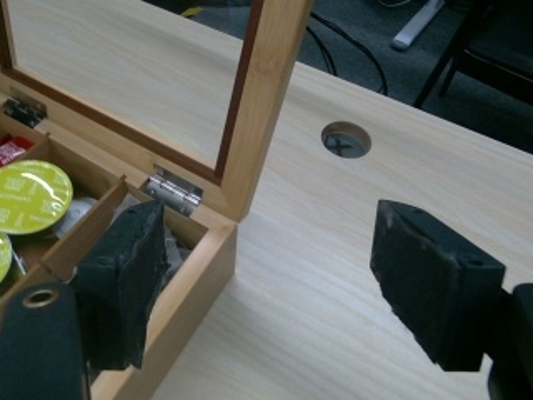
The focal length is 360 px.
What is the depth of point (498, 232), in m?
0.306
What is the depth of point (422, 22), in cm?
156.1
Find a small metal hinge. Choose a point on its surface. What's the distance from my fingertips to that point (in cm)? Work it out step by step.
Where the fingertips would meet: at (266, 220), depth ~ 11.2 cm
Small metal hinge: at (169, 187), depth ~ 23.1 cm
Ahead = object depth - fingertip depth = 23.1 - 11.2 = 11.9 cm
Right of the fingertips ~ -5.2 cm
Down from the fingertips ~ -1.4 cm
Distance = sqrt(ahead**2 + right**2 + down**2) = sqrt(11.9**2 + (-5.2)**2 + (-1.4)**2) = 13.1 cm
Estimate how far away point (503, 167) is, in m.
0.346
